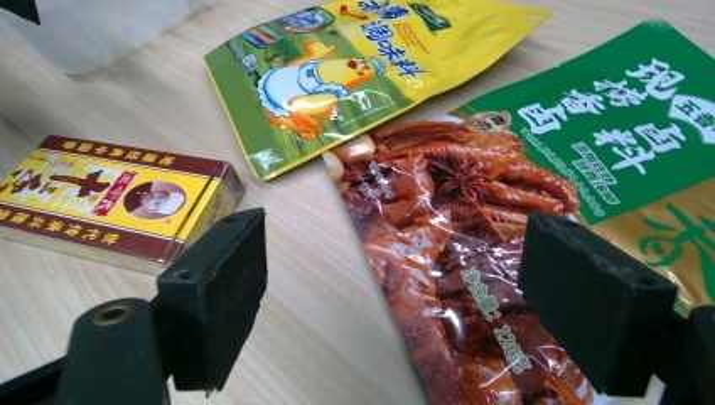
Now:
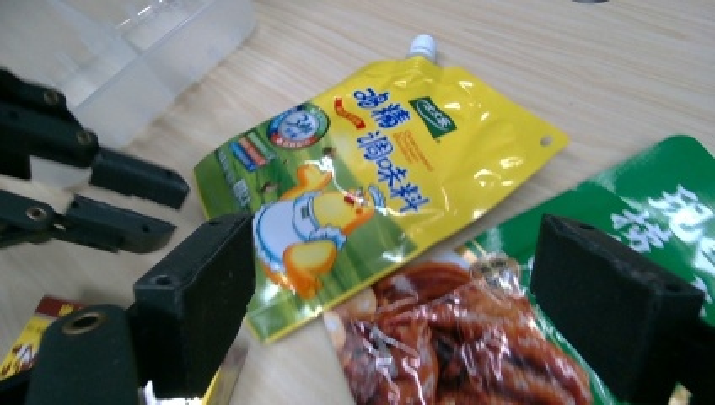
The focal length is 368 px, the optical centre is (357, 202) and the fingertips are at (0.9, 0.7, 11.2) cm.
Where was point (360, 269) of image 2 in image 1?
[359, 118]
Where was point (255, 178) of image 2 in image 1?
[264, 52]
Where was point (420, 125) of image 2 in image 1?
[419, 20]
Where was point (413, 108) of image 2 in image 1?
[413, 9]
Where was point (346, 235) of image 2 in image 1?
[348, 89]
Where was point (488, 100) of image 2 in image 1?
[480, 5]
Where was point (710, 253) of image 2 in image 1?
[684, 106]
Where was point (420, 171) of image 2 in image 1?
[417, 52]
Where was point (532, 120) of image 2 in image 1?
[519, 9]
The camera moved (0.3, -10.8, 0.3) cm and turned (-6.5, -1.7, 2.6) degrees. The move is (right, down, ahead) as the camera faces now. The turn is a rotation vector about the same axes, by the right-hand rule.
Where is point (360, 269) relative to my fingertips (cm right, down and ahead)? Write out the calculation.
Same point in image 1: (359, 118)
Lens distortion: small
Corrected for the turn = (359, 118) rotated by (6.5, 1.7, -2.6) degrees = (365, 72)
Disparity in y = 72 − 269 = -197 px
Pixels from centre = 72 − 202 = -130 px
Depth = (focal length × move down − pixels from centre × move ahead) / disparity = (368 × (-10.8) − (-130) × 0.3) / (-197) = (-3974.4 − (-39)) / (-197) = -3935.4 / (-197) = 20.0 cm
Right of the camera = (x − centre x) × depth / focal length = (360 − 357) × 20.0 / 368 = 0.2 cm
Down from the camera = (y − centre y) × depth / focal length = (269 − 202) × 20.0 / 368 = 3.6 cm
From the fingertips = (right, down, depth) − fingertips = (0.2, 3.6, 20.0) − (0.9, 0.7, 11.2) = (-0.7, 2.9, 8.8) cm
Between the fingers? no
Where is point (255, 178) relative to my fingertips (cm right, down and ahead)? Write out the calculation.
Same point in image 1: (264, 52)
Lens distortion: small
Corrected for the turn = (264, 52) rotated by (6.5, 1.7, -2.6) degrees = (263, 7)
Disparity in y = 7 − 178 = -171 px
Pixels from centre = 7 − 202 = -195 px
Depth = (focal length × move down − pixels from centre × move ahead) / disparity = (368 × (-10.8) − (-195) × 0.3) / (-171) = (-3974.4 − (-58.5)) / (-171) = -3915.9 / (-171) = 22.9 cm
Right of the camera = (x − centre x) × depth / focal length = (255 − 357) × 22.9 / 368 = -6.3 cm
Down from the camera = (y − centre y) × depth / focal length = (178 − 202) × 22.9 / 368 = -1.5 cm
From the fingertips = (right, down, depth) − fingertips = (-6.3, -1.5, 22.9) − (0.9, 0.7, 11.2) = (-7.2, -2.2, 11.7) cm
Between the fingers? no
